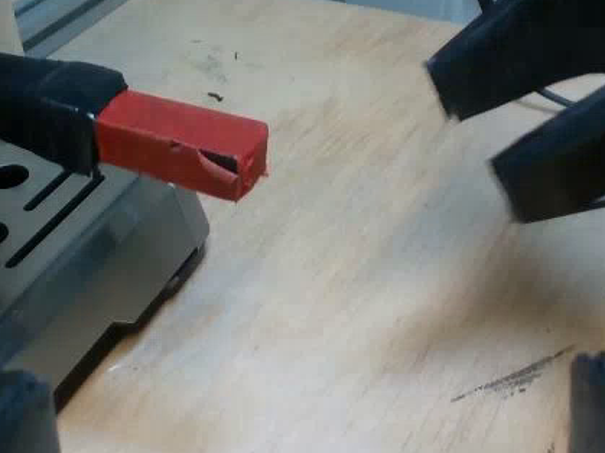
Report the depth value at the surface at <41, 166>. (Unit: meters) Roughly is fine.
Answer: 0.40m
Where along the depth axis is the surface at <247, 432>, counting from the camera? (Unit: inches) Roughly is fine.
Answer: 14in
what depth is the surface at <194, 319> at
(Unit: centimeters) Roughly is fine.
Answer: 40cm
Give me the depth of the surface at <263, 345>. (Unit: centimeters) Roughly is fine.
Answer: 39cm
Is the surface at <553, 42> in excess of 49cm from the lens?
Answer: no
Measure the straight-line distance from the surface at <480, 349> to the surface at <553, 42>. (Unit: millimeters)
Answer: 148mm
